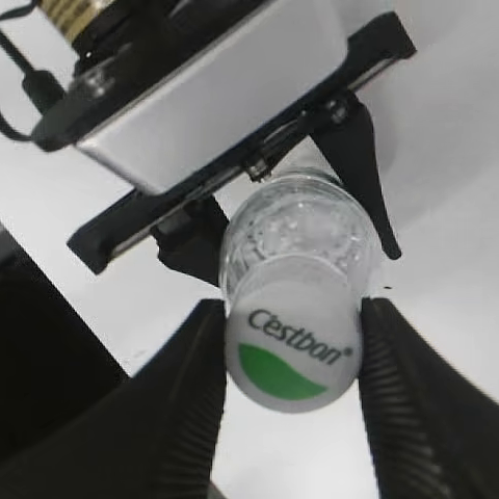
[request] Please report the distance between the lens and the white cap seen at (294, 348).
[reply] 11.0 cm.
